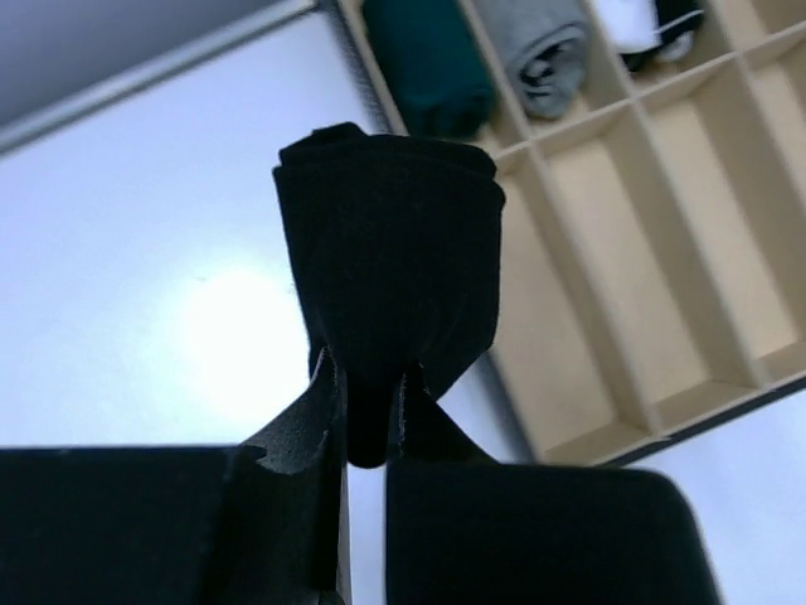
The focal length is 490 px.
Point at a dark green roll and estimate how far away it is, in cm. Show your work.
Pixel: (426, 53)
Edge pixels: (386, 82), (474, 44)
Span in pixels = sqrt((474 - 386)^2 + (82 - 44)^2) = 96 px
Actual span ≈ 4.8 cm
Distance from the camera = focal length * actual span / span in pixels = 490 * 4.8 / 96 = 24.5 cm
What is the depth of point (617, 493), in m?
0.031
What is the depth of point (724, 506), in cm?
28.6
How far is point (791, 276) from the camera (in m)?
0.274
